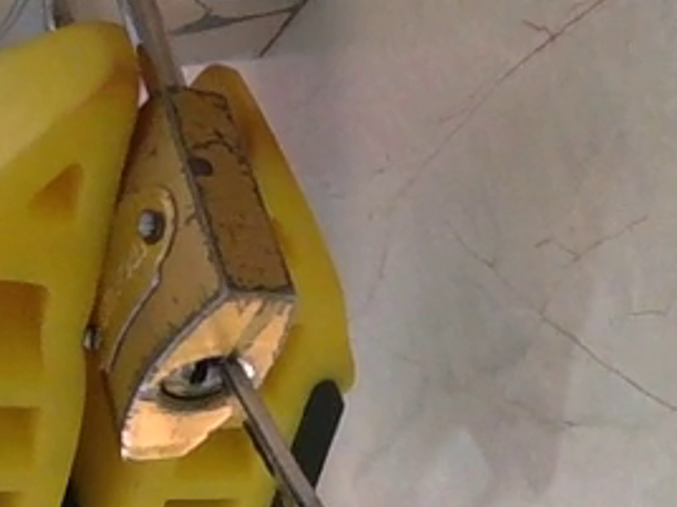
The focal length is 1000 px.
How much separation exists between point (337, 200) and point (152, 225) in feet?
0.414

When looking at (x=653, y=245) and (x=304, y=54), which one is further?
(x=304, y=54)

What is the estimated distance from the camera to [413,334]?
7.63 inches

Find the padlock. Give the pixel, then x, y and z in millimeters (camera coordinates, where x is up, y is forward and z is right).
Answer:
[188,271], at (-2, 91, -14)

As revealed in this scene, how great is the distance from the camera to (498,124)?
0.151 metres

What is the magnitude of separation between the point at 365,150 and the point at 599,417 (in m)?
0.084

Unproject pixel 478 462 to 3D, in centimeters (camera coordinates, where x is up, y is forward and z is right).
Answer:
(-3.8, 17.5, 2.5)

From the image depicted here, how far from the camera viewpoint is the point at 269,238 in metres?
0.094

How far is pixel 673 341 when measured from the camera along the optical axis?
0.390ft

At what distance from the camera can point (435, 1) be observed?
0.163 meters

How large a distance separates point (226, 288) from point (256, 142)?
0.070ft

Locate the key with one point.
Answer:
(304, 498)

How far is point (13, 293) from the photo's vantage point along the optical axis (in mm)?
100

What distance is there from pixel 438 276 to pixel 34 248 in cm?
9.4

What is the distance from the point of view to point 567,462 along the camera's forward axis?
0.146m

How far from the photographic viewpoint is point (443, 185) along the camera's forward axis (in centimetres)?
17.2

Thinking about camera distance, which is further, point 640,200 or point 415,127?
point 415,127

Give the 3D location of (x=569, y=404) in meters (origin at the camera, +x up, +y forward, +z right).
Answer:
(-0.022, 0.143, 0.034)

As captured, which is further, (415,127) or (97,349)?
(415,127)
